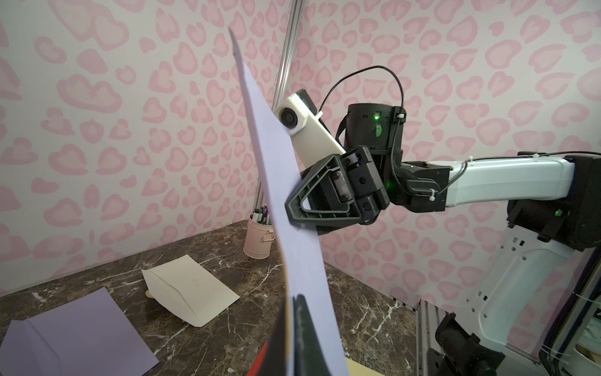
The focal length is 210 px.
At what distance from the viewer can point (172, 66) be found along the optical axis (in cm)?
55.5

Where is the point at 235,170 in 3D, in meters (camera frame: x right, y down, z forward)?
(-0.237, -0.064, 0.850)

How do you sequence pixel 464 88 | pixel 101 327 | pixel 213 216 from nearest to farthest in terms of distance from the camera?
pixel 101 327 → pixel 464 88 → pixel 213 216

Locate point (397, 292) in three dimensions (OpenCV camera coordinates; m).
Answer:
(0.373, 0.352, 0.754)

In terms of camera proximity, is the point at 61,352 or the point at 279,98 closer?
the point at 61,352

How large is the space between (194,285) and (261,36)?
0.790 m

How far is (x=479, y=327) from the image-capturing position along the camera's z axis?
1.206ft

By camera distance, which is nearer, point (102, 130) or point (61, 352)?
point (61, 352)

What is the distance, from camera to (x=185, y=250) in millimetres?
644

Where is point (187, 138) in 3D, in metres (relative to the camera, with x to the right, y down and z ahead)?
(-0.326, -0.141, 0.642)

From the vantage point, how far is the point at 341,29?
2.566ft

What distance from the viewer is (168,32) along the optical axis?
0.525 metres

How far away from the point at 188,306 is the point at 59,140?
413 millimetres

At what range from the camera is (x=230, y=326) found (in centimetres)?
44.6

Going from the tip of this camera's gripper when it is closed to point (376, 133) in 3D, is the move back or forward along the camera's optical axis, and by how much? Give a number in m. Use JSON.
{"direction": "forward", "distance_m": 0.170}

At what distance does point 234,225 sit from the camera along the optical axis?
87.5cm

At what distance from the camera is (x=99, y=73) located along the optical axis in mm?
442

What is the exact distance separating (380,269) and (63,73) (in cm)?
98.0

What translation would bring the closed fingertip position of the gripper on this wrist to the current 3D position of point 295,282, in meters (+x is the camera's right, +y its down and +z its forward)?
(0.000, -0.007, 0.008)

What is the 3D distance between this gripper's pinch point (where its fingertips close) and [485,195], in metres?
0.346

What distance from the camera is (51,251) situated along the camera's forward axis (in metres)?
0.455

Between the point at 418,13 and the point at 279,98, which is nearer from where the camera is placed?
the point at 418,13

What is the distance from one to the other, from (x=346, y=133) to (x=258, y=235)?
18.63 inches

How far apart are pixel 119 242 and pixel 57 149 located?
10.07 inches

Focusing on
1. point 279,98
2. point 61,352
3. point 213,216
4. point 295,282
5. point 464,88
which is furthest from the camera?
point 279,98

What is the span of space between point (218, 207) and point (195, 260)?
0.820 ft

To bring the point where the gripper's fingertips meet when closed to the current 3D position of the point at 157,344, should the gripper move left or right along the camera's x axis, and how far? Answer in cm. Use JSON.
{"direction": "left", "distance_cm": 24.5}
